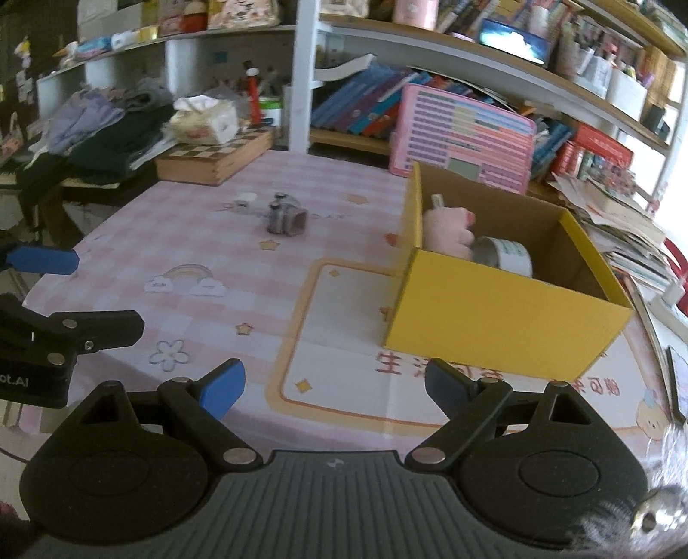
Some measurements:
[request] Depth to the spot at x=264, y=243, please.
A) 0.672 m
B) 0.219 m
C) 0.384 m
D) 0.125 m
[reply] C)
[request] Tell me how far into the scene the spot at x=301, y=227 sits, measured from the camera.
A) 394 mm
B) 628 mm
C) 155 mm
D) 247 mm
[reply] A)
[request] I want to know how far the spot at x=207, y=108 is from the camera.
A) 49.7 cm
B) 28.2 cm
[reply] A)
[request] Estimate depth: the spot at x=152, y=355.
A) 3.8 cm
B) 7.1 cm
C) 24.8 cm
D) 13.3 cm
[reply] C)
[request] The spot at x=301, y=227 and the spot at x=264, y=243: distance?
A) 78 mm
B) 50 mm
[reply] B)
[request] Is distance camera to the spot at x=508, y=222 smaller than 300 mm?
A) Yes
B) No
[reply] B)
